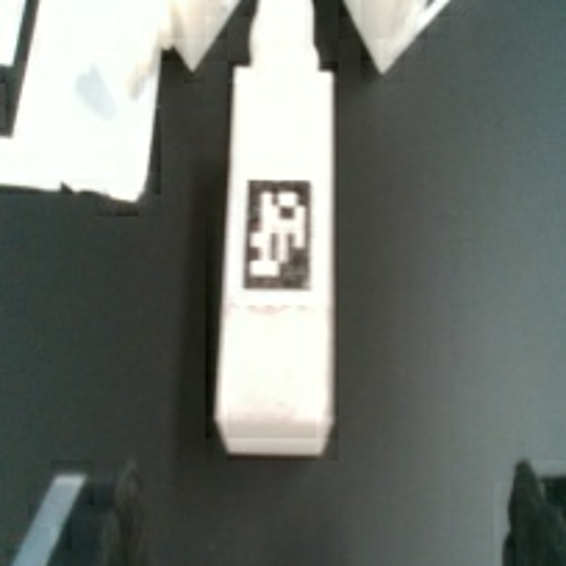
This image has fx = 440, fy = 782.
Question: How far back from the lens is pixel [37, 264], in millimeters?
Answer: 155

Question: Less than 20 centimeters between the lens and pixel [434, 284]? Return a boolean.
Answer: true

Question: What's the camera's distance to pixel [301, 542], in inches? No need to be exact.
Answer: 5

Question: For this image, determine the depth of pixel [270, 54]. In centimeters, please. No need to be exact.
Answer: 14

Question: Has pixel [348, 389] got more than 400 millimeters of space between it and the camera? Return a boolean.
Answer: false

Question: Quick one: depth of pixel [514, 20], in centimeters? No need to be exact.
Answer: 18

